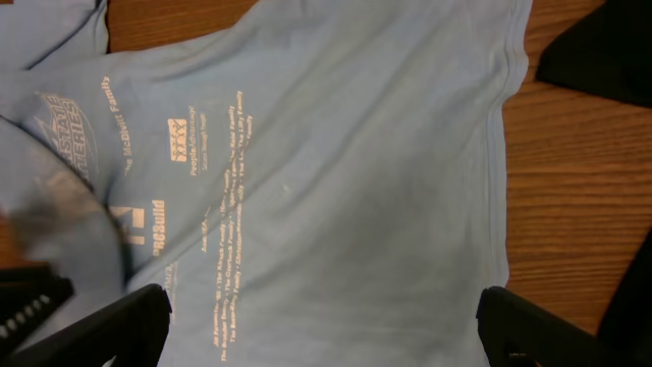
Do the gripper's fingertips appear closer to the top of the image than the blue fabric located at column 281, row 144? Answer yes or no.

No

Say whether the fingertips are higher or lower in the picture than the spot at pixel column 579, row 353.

Higher

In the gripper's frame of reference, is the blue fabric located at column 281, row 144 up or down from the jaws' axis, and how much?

Down: 0.9 inches

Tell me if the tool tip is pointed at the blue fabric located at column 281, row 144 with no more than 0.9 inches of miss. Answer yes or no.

No

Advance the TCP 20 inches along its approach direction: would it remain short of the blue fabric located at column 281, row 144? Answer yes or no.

No

